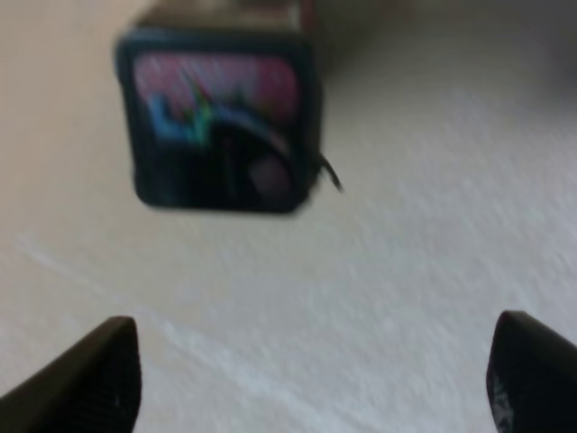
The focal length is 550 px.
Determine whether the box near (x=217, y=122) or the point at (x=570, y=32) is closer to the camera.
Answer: the box near (x=217, y=122)
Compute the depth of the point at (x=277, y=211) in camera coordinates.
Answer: 0.131 m
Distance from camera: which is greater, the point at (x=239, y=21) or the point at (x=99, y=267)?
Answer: the point at (x=99, y=267)
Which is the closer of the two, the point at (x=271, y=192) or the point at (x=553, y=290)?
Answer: the point at (x=271, y=192)
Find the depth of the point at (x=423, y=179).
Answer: 0.214 m
